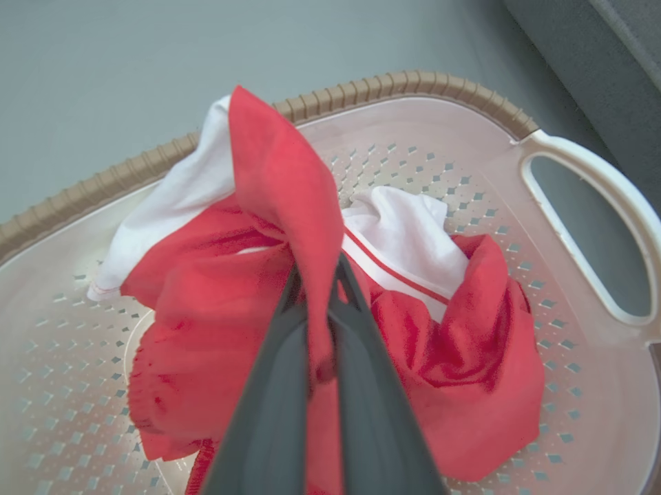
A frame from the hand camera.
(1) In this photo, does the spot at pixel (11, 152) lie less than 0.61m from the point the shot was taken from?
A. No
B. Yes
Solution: B
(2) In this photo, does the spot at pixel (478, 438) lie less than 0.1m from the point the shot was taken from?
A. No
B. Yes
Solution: A
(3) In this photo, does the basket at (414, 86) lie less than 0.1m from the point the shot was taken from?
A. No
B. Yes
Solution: A
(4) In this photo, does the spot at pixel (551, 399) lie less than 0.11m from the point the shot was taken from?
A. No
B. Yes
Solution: A
